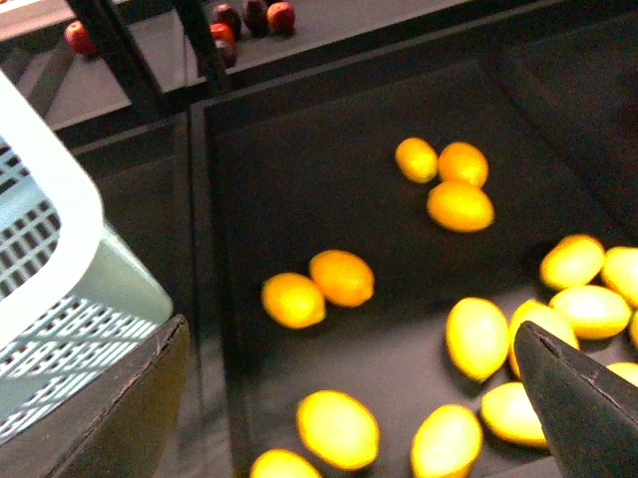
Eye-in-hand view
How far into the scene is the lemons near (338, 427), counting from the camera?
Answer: 377 millimetres
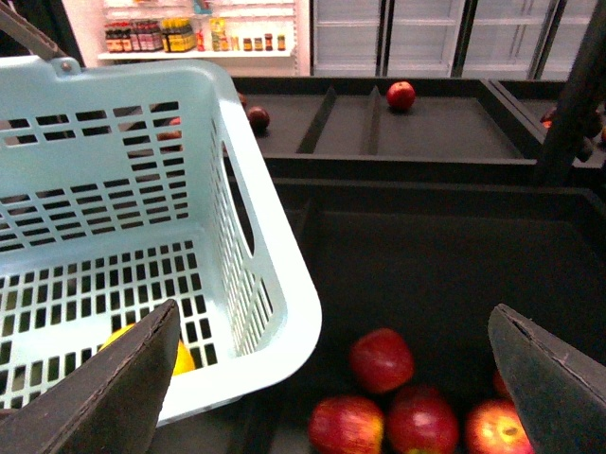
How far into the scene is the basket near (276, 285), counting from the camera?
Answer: 214 millimetres
